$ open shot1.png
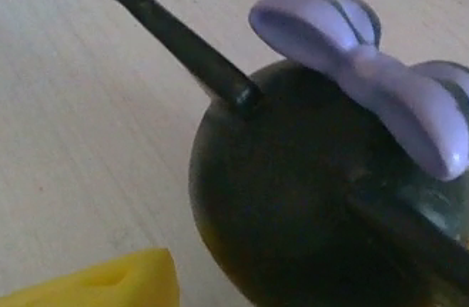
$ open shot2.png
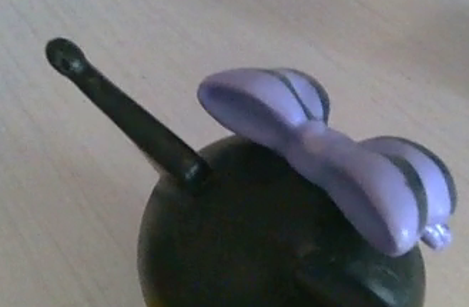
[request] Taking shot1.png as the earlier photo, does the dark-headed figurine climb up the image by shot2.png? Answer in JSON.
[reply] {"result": "no"}
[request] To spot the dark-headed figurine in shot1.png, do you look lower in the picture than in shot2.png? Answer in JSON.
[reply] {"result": "no"}
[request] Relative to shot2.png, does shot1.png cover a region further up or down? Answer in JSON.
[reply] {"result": "down"}
